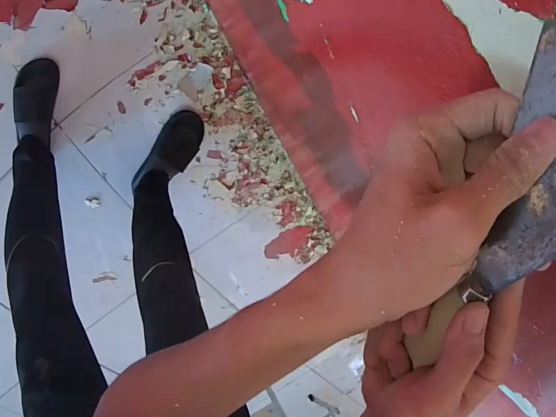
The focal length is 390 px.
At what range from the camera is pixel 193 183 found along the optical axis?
1.125m

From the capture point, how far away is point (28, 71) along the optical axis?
0.749 meters

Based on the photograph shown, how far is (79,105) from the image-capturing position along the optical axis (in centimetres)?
86.5

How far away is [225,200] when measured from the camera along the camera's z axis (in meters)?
1.209

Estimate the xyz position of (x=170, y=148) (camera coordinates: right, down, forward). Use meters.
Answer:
(-0.280, -0.152, 0.981)

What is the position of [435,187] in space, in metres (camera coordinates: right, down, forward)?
(0.061, -0.008, 0.144)

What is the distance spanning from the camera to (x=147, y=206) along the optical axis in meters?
0.916

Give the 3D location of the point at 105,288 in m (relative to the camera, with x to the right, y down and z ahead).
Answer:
(-0.574, 0.255, 1.187)

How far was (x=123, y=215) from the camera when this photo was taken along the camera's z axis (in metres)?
1.067

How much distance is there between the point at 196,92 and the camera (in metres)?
0.963

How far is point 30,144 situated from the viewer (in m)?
0.785

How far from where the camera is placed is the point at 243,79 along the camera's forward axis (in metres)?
0.979
